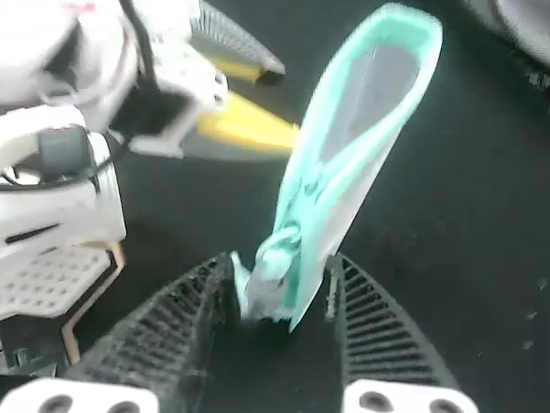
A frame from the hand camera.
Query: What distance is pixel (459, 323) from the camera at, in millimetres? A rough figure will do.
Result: It's 351 millimetres away.
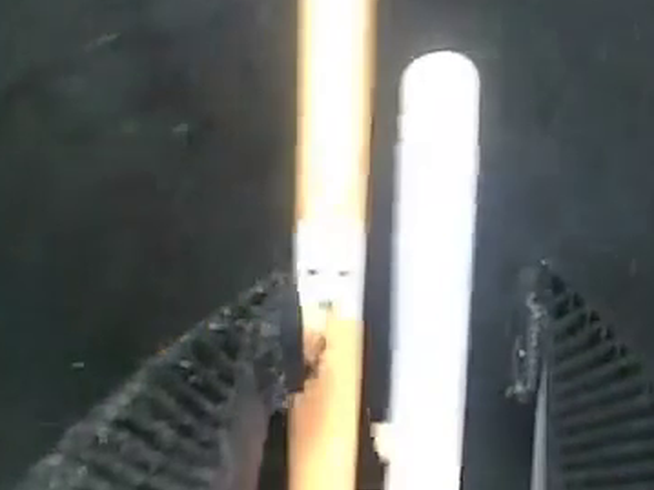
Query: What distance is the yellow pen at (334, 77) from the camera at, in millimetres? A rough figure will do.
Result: It's 143 millimetres away.
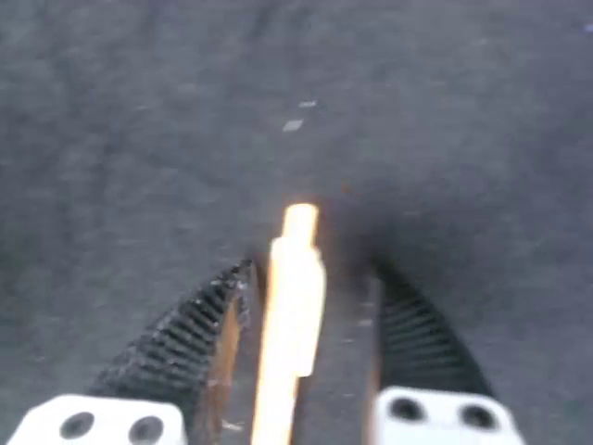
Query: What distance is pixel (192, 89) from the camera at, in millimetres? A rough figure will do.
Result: It's 122 millimetres away.
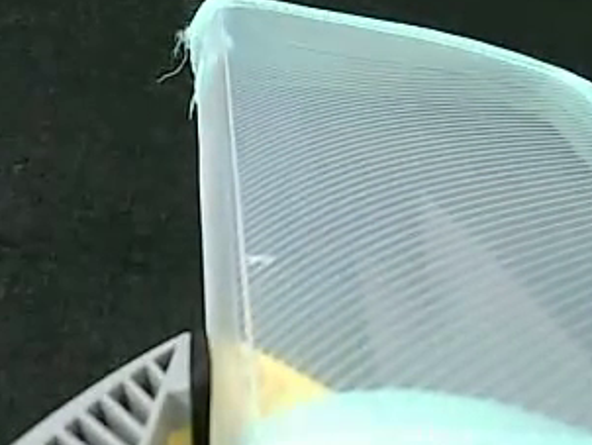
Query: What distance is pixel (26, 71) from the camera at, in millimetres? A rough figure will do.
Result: It's 300 millimetres away.
